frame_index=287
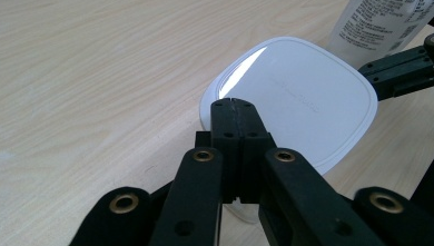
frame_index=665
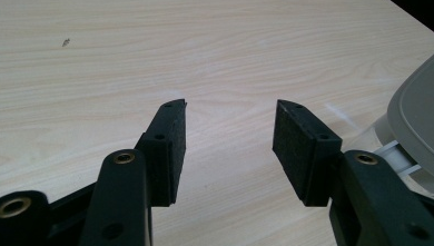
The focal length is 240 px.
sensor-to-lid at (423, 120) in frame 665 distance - 14.8 cm.
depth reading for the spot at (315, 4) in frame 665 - 47.4 cm.
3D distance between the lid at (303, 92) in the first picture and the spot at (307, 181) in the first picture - 6.4 cm.
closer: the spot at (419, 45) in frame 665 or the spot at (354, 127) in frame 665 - The spot at (354, 127) in frame 665.
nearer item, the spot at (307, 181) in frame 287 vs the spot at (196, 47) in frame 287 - The spot at (307, 181) in frame 287.
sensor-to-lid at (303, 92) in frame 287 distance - 11.7 cm.
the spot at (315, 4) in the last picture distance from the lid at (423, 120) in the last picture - 40.8 cm.
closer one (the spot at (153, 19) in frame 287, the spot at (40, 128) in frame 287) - The spot at (40, 128) in frame 287.
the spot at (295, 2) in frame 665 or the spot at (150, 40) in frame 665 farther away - The spot at (295, 2) in frame 665.
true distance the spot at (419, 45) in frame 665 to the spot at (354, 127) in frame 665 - 31.4 cm.
